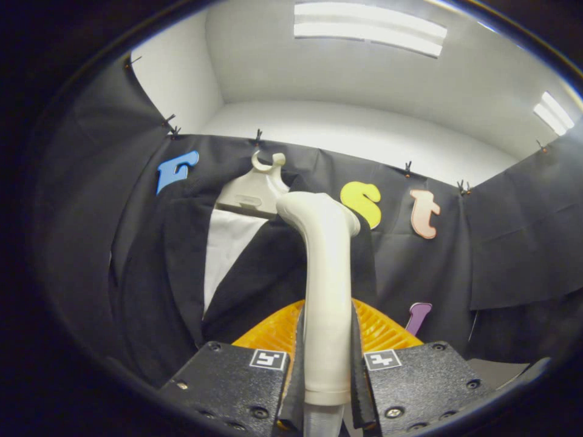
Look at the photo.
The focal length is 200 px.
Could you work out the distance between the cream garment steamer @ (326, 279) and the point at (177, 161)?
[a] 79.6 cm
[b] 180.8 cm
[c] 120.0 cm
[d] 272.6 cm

[a] 79.6 cm

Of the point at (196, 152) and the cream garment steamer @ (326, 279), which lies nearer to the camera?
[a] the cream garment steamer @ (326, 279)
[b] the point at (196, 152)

[a] the cream garment steamer @ (326, 279)

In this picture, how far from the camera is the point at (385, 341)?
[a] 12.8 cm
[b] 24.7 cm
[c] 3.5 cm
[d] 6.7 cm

[d] 6.7 cm

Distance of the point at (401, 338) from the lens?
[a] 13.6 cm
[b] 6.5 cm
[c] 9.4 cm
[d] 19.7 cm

[b] 6.5 cm

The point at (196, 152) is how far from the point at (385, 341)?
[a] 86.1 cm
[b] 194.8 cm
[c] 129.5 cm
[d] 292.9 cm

[a] 86.1 cm

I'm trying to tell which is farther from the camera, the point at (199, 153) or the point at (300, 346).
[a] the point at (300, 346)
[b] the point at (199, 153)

[b] the point at (199, 153)

